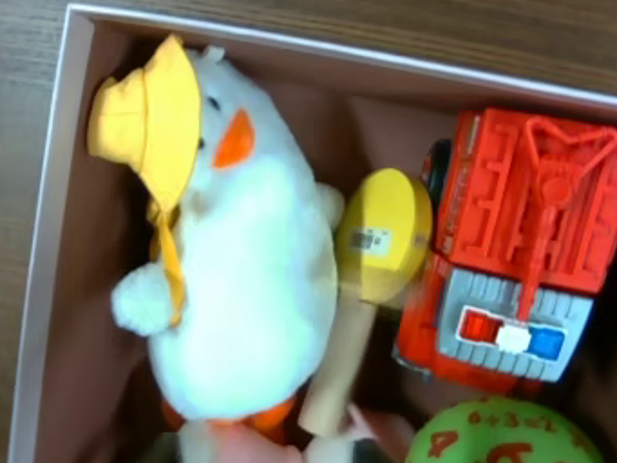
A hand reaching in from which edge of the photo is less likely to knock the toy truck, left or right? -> left
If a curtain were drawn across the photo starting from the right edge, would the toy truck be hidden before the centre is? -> yes
